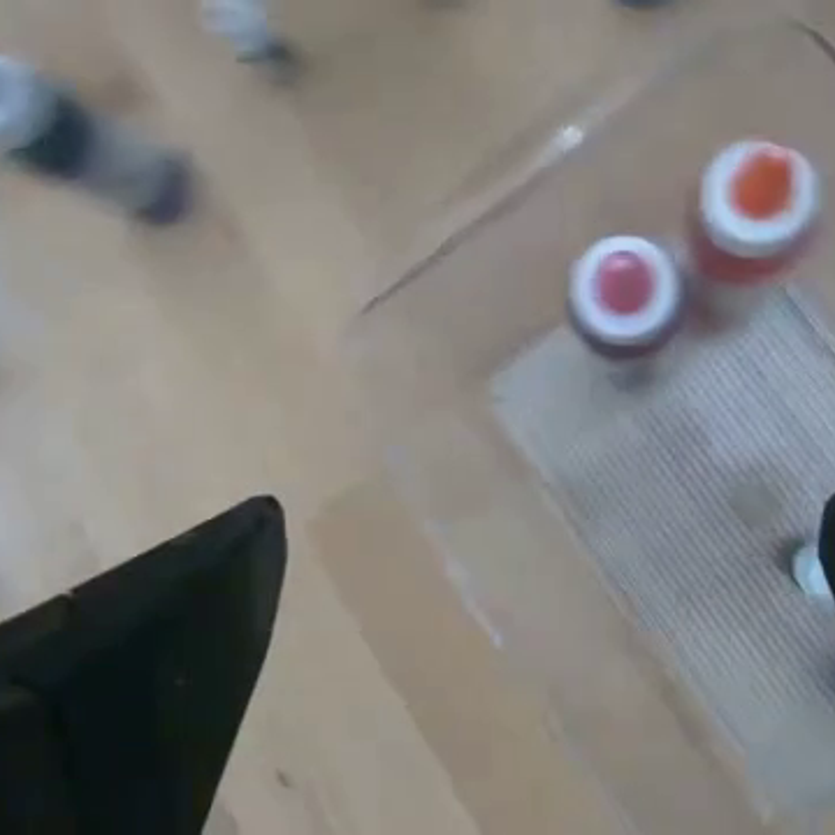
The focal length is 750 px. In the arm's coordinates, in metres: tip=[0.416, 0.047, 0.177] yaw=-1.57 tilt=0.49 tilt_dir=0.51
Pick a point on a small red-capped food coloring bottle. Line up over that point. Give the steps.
Small red-capped food coloring bottle: pixel (754, 212)
Spot straight below the gripper: (638, 499)
Error right in the image ~ 0.036 m
Error up in the image ~ 0.076 m
Image right, in the arm's axes = (cos(yaw), sin(yaw)) = (cos(-1.57), sin(-1.57)) = (0.001, -1.000)
Image up, in the arm's axes = (-sin(yaw), cos(yaw)) = (1.000, 0.001)
Move = error right * image right + error up * image up = 0.036 * (0.001, -1.000) + 0.076 * (1.000, 0.001) = (0.076, -0.036) m
Target = tip + move = (0.416, 0.047) + (0.076, -0.036) = (0.492, 0.011) m
Distance to move = sqrt(0.076**2 + (-0.036)**2) = 0.084 m
Lined up to begin with (within 0.02 m)? 0.084 >= 0.02, so no
